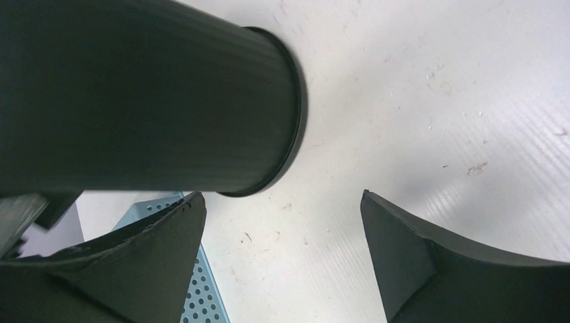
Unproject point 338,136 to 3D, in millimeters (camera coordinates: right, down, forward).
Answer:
(61, -32, 333)

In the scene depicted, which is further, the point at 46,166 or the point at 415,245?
the point at 46,166

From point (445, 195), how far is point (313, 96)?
0.180 metres

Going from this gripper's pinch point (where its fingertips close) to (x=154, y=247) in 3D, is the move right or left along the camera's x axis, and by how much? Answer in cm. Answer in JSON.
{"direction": "left", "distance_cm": 4.0}

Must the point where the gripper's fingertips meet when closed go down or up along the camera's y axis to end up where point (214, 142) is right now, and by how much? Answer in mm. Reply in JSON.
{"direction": "up", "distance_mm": 40}

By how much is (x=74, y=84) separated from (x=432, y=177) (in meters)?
0.304

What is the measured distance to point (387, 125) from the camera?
0.983 ft

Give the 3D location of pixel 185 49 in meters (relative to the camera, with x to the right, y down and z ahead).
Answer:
(-0.088, -0.100, 0.253)

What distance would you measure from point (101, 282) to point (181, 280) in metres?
0.055

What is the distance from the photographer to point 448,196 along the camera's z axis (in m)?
0.268

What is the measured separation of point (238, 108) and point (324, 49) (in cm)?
13.1

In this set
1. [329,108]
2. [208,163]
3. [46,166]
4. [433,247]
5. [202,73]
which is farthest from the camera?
[329,108]

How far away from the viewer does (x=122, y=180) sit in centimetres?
25.6

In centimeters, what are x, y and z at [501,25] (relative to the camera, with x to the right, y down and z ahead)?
(18.2, -11.7, 24.3)

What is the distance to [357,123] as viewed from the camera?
0.319 meters

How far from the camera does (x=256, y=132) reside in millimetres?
320

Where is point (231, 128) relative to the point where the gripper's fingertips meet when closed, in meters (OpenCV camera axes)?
(-0.054, -0.054, 0.148)

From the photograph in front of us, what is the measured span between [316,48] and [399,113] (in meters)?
0.130

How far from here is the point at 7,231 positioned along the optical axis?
234 millimetres

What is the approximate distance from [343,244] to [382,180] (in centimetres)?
8.7

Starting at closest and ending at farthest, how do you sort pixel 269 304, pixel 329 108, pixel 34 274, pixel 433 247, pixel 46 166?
pixel 34 274 < pixel 433 247 < pixel 46 166 < pixel 329 108 < pixel 269 304

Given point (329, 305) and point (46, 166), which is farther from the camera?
point (329, 305)

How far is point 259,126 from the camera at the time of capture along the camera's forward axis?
320mm

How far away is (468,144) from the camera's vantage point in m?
0.258

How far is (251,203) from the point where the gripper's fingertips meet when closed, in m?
0.271

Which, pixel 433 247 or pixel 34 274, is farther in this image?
pixel 433 247

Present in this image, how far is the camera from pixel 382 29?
0.301 m
